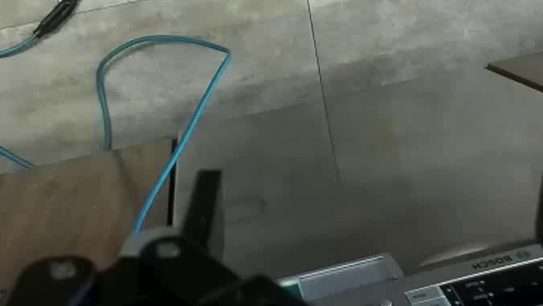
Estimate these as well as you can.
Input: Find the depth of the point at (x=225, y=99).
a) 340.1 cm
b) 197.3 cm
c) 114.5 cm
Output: c
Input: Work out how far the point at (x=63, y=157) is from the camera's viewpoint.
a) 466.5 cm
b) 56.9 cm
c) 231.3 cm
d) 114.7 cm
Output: d
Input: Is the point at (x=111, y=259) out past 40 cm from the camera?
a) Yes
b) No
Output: a
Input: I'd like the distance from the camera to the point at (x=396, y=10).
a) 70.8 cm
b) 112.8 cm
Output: b
